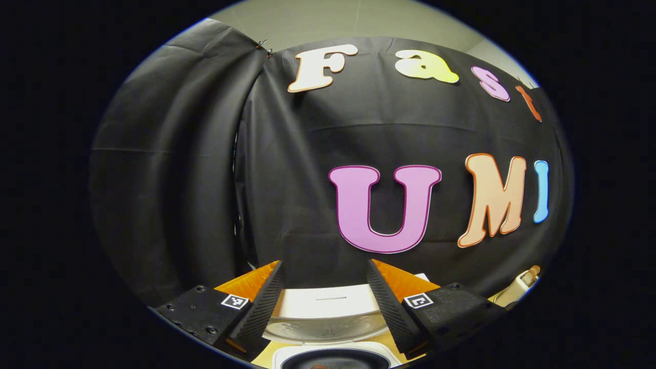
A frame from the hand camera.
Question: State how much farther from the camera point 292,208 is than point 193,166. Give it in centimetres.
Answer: About 18.3cm.

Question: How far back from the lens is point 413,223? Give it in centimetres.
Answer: About 42.6cm.

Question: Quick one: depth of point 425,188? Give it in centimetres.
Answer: About 41.1cm.

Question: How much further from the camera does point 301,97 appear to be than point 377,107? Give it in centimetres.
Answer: About 7.6cm.

